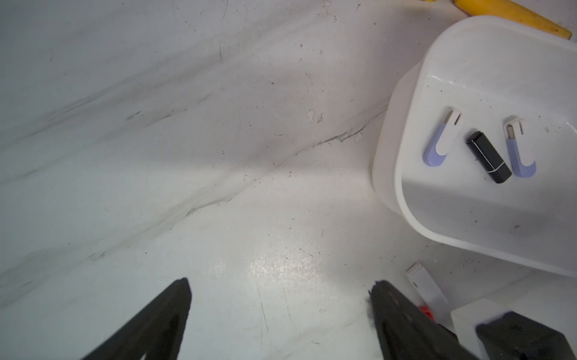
The white-and-lilac usb flash drive at (447, 131) lies at roughly 21.0 cm from the camera.
With the gripper as reference, the white-and-lilac usb flash drive at (447, 131) sits to the right.
